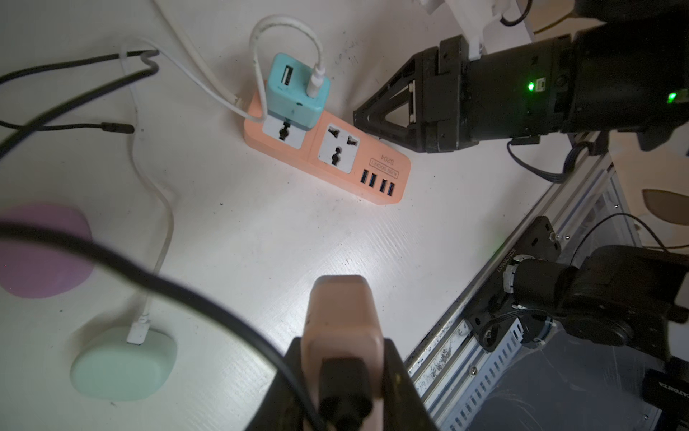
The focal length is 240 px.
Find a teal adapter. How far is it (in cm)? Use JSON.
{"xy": [298, 108], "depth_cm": 16.9}
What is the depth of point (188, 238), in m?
0.204
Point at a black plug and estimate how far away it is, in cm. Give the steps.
Pixel: (345, 406)
Opposite edges: (319, 394), (371, 394)
Span in pixels = 371 - 319 = 52 px
Physical span: about 1.3 cm
Distance from the camera = focal length * physical span / span in pixels = 240 * 1.3 / 52 = 6.0 cm
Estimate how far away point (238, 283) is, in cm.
21.8
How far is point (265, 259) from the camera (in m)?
0.226
